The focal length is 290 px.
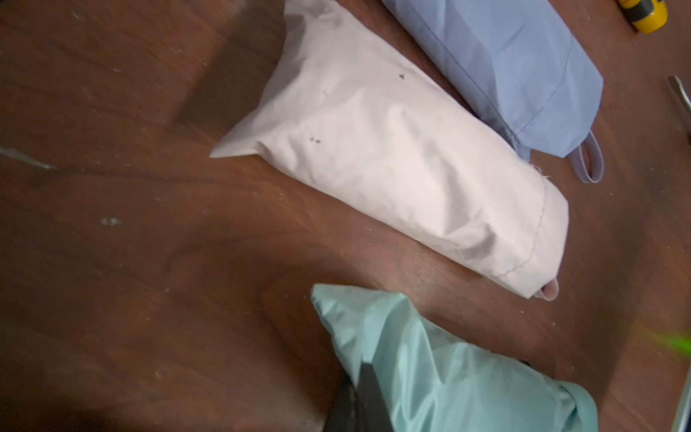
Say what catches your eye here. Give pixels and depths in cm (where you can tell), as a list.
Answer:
- filled lavender sleeve [490,28]: 14.4 cm
- mint sleeve [457,394]

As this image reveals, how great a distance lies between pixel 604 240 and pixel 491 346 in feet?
0.473

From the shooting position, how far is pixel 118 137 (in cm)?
12.0

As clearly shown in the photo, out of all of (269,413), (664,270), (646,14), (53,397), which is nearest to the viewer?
(53,397)

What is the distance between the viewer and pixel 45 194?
11.4 cm

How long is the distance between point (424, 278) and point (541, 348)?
115mm

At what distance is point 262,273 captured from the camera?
139 millimetres

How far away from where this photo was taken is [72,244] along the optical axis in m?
0.117

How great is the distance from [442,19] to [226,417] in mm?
204

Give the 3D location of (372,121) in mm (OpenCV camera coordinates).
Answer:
(11, -36, 116)

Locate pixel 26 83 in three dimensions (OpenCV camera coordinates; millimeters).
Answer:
(-115, -46, 110)

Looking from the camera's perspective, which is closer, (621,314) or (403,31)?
(403,31)

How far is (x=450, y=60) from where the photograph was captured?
0.154 metres

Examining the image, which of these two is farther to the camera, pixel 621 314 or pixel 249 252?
pixel 621 314

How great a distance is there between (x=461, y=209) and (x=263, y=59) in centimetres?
11.5

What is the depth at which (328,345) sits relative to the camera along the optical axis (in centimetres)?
15.1

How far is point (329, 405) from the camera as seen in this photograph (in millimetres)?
151

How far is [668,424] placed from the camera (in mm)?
278
